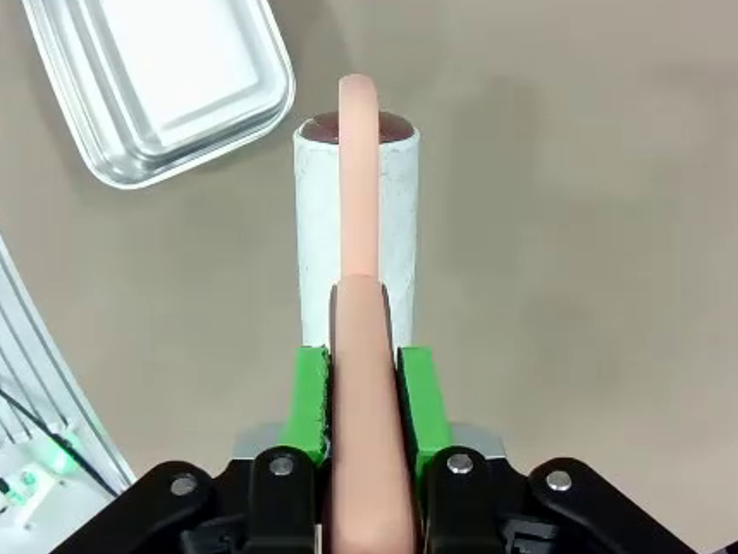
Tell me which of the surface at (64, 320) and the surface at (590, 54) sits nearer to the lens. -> the surface at (590, 54)
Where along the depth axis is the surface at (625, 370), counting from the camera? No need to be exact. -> 17 in
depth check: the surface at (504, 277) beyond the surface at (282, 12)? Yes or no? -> yes
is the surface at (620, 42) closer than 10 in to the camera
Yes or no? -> no
